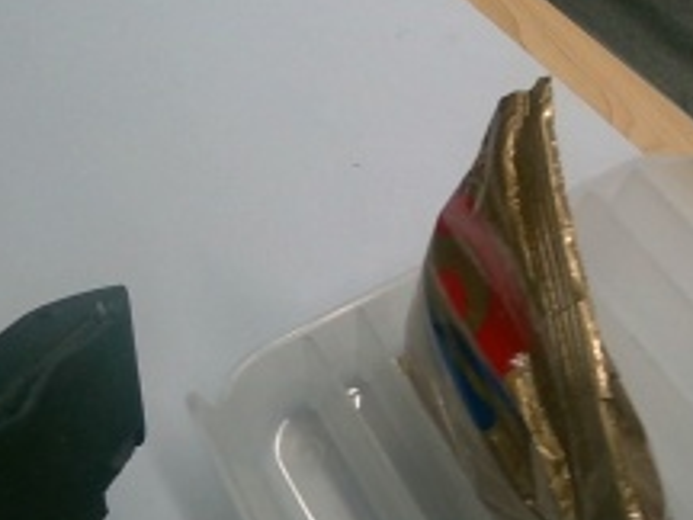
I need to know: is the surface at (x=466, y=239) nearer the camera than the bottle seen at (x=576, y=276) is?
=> I can't see the bottle here.
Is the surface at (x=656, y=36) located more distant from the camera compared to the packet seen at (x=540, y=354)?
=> yes
